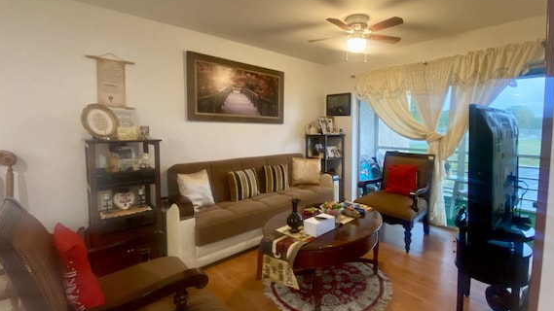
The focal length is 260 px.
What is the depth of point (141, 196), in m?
2.602
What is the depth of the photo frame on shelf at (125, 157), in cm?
256.4
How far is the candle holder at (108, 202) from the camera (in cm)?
242.0
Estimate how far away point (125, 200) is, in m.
2.459
